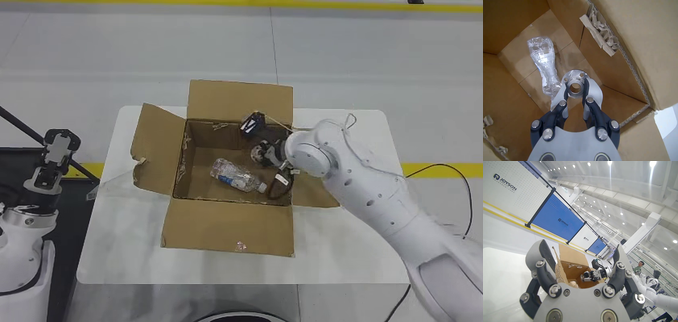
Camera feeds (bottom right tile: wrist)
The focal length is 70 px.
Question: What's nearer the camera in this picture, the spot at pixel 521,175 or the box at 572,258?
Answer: box at 572,258

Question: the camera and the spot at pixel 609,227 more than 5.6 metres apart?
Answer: Yes.

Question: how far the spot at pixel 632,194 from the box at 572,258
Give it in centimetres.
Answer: 872.4

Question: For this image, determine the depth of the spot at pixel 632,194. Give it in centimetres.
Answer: 635.5

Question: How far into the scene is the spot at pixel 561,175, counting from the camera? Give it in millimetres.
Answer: 9662

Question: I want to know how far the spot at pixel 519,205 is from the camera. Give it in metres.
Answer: 1.538

